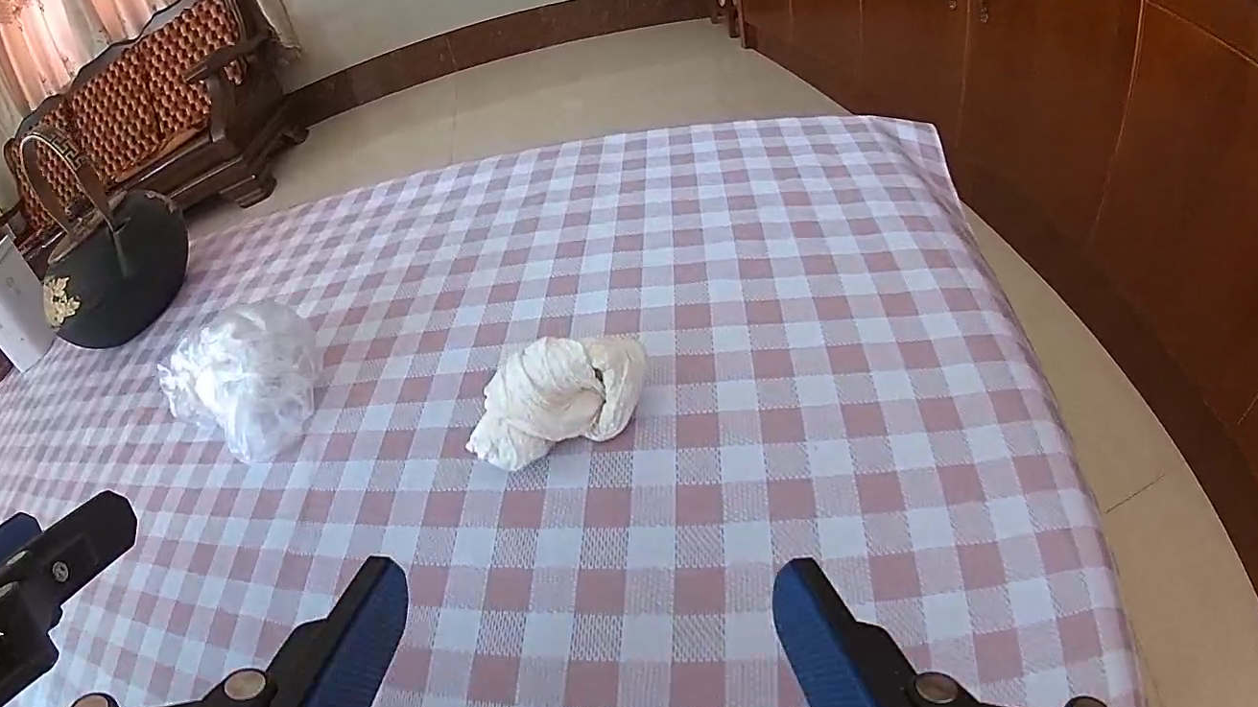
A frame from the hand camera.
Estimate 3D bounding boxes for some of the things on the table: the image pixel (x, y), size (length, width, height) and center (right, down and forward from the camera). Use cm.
- white cloth: [553, 390], [6.3, 2.0, 3.8], [-2.3, 1.9, 19.0] cm

